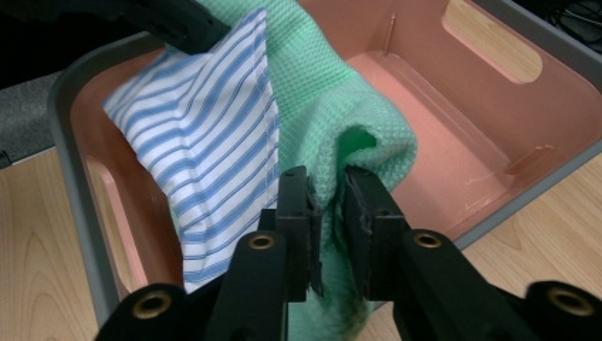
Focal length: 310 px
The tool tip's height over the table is 10.7cm.
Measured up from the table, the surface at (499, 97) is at 3.6cm.
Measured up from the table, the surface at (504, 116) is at 2.8cm.
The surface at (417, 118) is 0.0cm above the table.
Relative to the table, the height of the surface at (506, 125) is 2.4cm.
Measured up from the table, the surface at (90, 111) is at 6.7cm.
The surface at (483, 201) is 0.0cm above the table.
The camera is 21.1cm above the table.
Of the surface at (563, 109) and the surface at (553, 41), the surface at (563, 109) is lower.
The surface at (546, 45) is 7.8cm above the table.
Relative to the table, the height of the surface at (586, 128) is 6.5cm.
